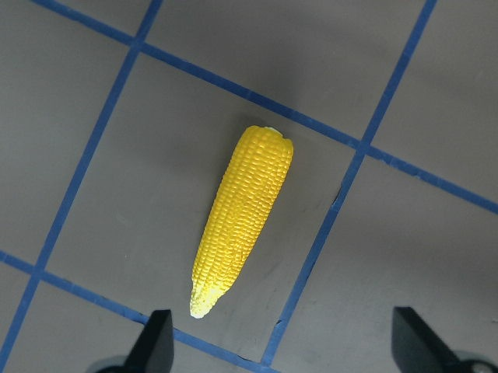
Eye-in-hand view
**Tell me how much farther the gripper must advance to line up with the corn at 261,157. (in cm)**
~14.7 centimeters

